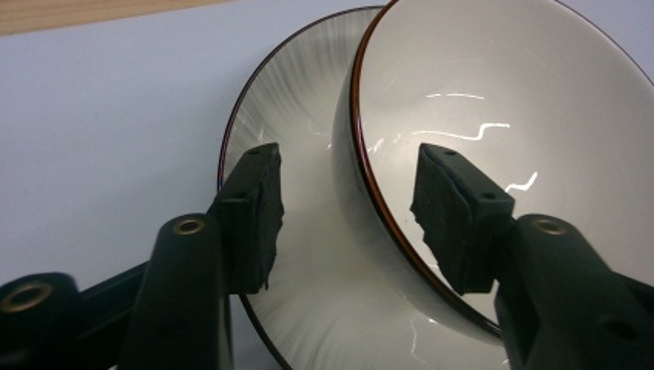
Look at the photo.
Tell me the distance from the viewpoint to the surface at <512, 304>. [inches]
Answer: 2.6 in
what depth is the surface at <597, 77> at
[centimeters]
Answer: 12.1 cm
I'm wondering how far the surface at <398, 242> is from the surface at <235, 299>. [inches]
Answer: 3.1 in
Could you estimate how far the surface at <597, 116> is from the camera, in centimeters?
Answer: 12.8 cm
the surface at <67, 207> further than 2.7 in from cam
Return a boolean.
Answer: true
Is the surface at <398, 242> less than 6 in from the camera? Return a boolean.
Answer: true
